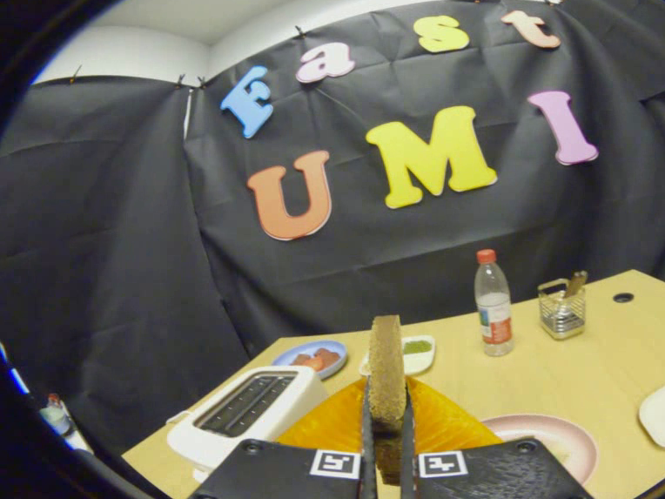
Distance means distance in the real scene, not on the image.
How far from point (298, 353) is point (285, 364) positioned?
0.065 m

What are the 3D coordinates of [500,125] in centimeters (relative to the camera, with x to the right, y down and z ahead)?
(51.8, -47.4, 70.4)

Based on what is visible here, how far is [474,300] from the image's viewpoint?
799 millimetres

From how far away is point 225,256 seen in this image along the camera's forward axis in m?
1.053

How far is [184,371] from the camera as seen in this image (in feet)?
2.736

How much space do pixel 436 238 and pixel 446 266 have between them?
10.9 centimetres

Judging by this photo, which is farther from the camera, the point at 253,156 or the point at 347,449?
the point at 253,156

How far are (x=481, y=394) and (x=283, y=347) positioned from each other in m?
0.681

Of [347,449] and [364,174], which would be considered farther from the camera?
[364,174]

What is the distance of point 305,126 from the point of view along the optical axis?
938 millimetres

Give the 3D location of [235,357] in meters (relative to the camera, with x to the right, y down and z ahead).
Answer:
(-0.427, 0.497, 1.033)

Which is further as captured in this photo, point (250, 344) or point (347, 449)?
point (250, 344)

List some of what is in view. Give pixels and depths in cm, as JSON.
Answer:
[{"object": "white two-slot toaster", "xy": [250, 414], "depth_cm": 24.1}, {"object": "blue plate", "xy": [314, 355], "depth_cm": 69.1}, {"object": "brown bread slice", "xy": [386, 375], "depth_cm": 11.5}, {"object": "pale wooden table", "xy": [581, 369], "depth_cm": 26.9}]

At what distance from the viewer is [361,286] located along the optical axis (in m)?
0.916

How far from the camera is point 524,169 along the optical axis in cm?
69.1

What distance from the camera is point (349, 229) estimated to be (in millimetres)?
915

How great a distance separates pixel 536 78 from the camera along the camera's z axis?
606 mm

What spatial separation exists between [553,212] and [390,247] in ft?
1.826
